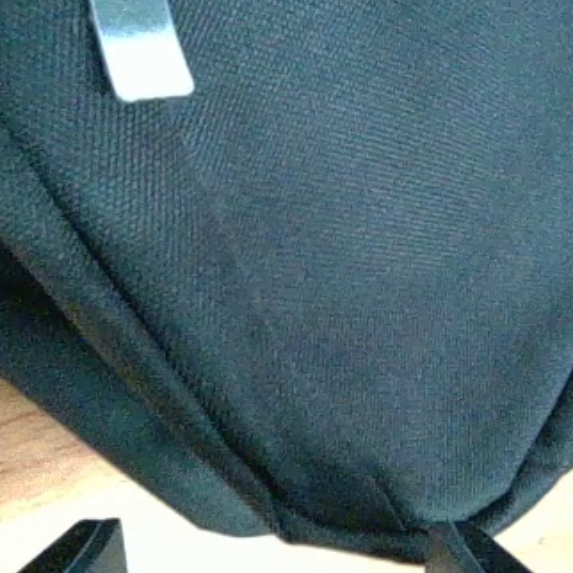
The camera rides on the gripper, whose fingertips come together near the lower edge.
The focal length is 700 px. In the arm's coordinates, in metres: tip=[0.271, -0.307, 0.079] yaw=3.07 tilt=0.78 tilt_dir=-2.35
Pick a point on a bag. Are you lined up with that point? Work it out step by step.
Bag: at (344, 292)
Spot straight below the gripper: (277, 564)
Gap right in the picture ≈ 0.003 m
Gap up in the picture ≈ 0.036 m
Picture right, in the arm's axes = (cos(yaw), sin(yaw)) = (cos(3.07), sin(3.07)) = (-0.997, 0.072)
Picture up, in the arm's axes = (-sin(yaw), cos(yaw)) = (-0.072, -0.997)
Move = gap right × picture right + gap up × picture up = 0.003 × (-0.997, 0.072) + 0.036 × (-0.072, -0.997) = (-0.006, -0.036) m
Target = tip + move = (0.271, -0.307) + (-0.006, -0.036) = (0.265, -0.343) m
Length of the move = √((-0.006)² + (-0.036)²) = 0.036 m
Lined up (within 0.02 m)? 0.036 ≥ 0.02, so no
